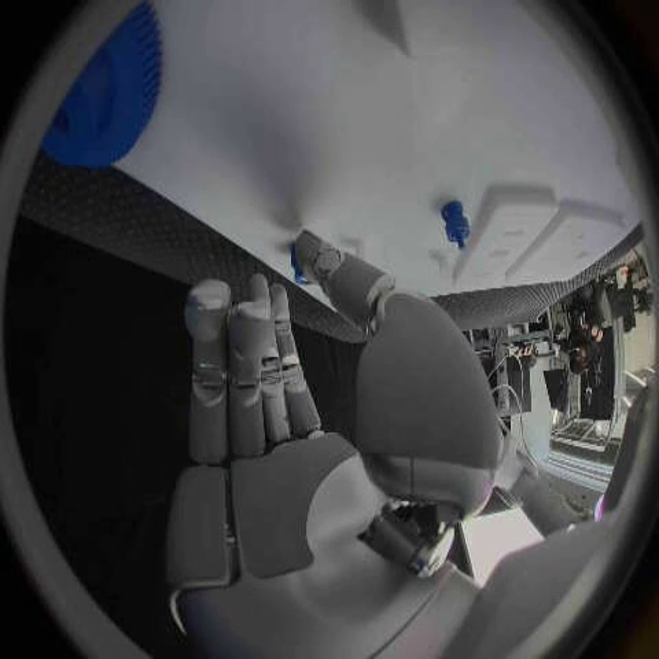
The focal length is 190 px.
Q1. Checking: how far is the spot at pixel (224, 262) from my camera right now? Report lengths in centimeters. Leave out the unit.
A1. 14.3

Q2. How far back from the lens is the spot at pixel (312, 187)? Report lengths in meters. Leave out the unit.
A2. 0.082

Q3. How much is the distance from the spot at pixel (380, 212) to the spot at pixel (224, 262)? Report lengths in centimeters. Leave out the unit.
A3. 12.8

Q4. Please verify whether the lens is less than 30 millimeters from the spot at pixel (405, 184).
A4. no

